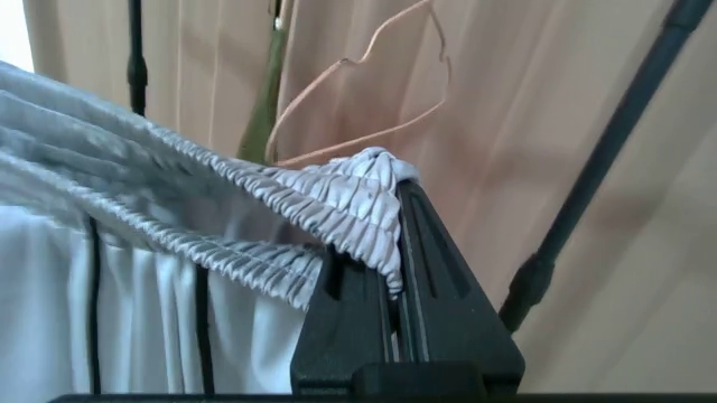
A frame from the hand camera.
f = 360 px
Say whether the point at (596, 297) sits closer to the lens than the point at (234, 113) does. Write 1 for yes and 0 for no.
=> 1
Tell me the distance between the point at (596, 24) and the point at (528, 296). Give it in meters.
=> 0.359 m.
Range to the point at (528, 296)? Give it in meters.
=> 0.363 m.
